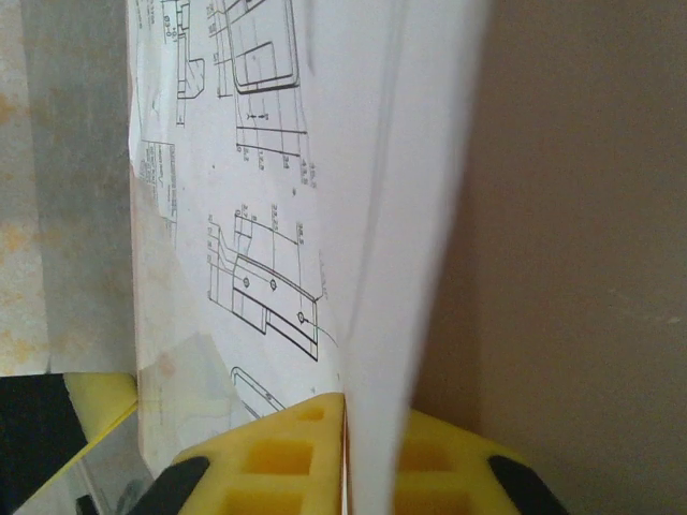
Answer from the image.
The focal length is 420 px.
What's the as-the-crow-flies distance from the spot at pixel 275,239 to the spot at pixel 540,186? Use cm. Answer: 7.3 cm
How far away does the spot at pixel 275,239 sit from the point where this was shot? Use cm. Answer: 11.7 cm
So how far is the spot at pixel 511,322 from the spot at pixel 452,203? Use cm. Answer: 2.2 cm
How much distance lies between the spot at pixel 213,137 and the spot at pixel 557,226, point to point? Use cm. Answer: 11.0 cm
